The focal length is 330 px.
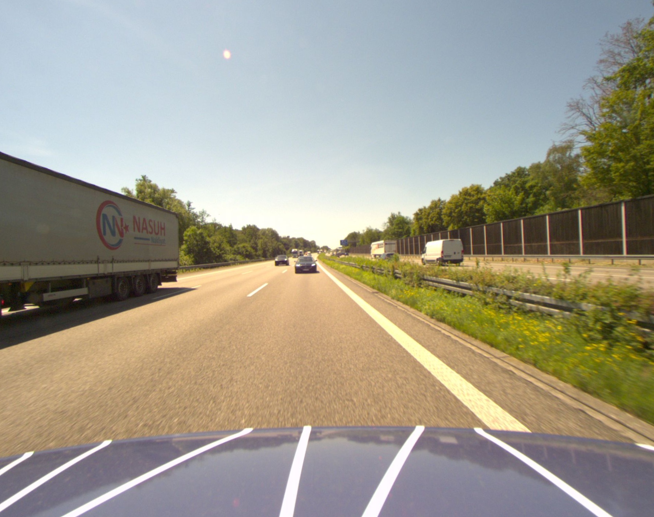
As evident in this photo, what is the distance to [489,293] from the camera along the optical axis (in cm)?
766

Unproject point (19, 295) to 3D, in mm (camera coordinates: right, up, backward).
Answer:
(-8006, -953, -8154)

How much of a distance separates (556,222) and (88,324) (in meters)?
38.6

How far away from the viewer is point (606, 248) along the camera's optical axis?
2865 cm

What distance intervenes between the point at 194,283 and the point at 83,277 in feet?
37.3

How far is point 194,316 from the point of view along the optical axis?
9.28 meters

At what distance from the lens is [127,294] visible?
1257cm

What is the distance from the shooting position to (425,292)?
11.5m

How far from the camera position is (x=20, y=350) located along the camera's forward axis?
19.8ft

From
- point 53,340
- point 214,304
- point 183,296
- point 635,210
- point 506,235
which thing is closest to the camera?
point 53,340

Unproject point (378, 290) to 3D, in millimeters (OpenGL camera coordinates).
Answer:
(2008, -1300, -13667)

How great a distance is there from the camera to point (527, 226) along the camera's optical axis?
38.2 m

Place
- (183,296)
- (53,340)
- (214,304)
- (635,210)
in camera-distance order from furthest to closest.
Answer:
(635,210), (183,296), (214,304), (53,340)

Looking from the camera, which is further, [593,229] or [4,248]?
[593,229]

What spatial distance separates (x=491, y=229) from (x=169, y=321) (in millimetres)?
45357

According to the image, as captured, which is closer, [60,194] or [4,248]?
[4,248]

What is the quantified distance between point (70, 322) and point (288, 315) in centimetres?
608

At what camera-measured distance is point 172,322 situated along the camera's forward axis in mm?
8553

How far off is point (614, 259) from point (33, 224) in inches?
1430

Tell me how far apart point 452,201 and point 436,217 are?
12129 mm

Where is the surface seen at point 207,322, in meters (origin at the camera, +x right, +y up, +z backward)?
(-3.13, -1.66, -8.41)

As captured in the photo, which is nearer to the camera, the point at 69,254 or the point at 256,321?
the point at 256,321

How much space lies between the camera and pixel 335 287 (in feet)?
53.6
